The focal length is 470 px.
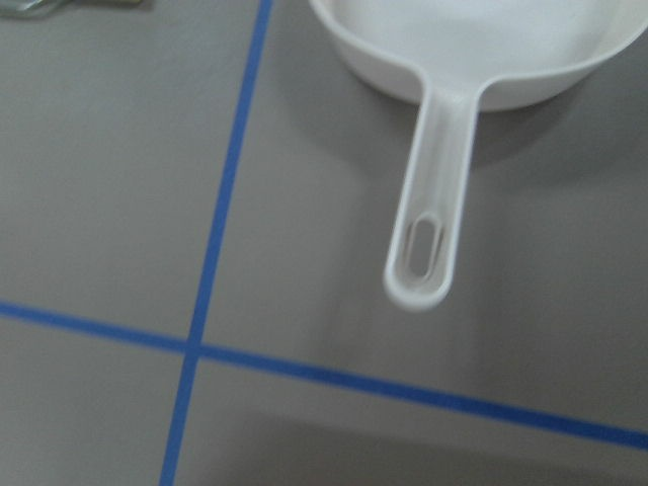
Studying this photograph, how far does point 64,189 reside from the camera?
0.36 meters

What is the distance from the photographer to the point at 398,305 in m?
0.31

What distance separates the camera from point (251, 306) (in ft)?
1.07

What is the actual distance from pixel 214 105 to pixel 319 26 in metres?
0.10

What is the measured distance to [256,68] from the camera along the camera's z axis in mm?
349

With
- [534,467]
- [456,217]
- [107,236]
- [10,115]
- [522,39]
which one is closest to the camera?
[456,217]

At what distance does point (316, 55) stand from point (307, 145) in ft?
0.22

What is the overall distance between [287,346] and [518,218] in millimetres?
176

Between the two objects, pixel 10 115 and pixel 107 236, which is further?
pixel 10 115

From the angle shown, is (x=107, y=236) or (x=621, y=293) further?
(x=107, y=236)

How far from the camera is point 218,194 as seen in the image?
13.38 inches

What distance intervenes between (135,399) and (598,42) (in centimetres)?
39.6

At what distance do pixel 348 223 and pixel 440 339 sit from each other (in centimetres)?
9.8

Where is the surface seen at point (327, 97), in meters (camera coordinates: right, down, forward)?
(0.002, -0.106, 0.338)

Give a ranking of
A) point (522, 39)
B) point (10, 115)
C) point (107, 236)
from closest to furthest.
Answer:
point (522, 39) → point (107, 236) → point (10, 115)

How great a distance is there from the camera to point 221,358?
1.063ft

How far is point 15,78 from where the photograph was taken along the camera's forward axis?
0.38 metres

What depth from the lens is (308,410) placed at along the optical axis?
31.1 centimetres

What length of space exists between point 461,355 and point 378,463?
0.285 feet

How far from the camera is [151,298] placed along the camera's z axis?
0.34 metres

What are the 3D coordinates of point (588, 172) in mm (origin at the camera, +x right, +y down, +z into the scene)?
(172, -48, 307)

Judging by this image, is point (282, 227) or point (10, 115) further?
point (10, 115)

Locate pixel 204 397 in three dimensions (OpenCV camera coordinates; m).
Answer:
(-0.082, 0.104, 0.322)
